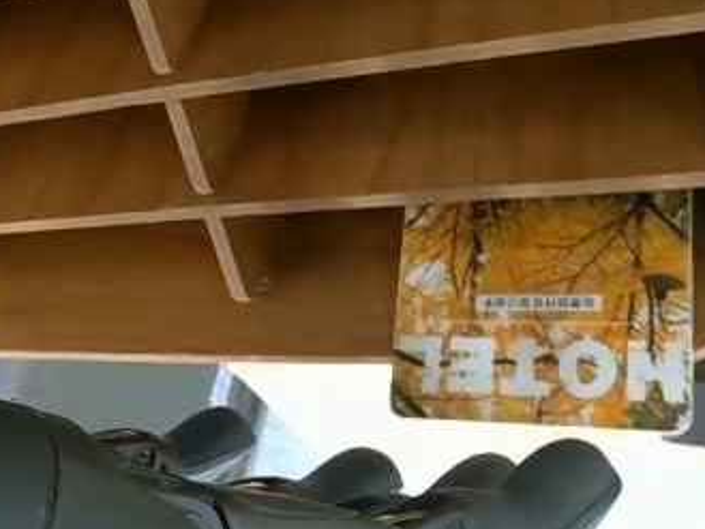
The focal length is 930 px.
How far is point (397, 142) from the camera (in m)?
0.17
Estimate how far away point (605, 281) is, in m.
0.16
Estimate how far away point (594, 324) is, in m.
0.16
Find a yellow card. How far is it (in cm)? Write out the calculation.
Pixel: (543, 311)
Edge pixels: (395, 310), (695, 310)
Size in pixels = 695 - 395 = 300 px
True size: about 5.3 cm
Distance = focal length * true size / size in pixels = 930 * 5.3 / 300 = 16.4 cm
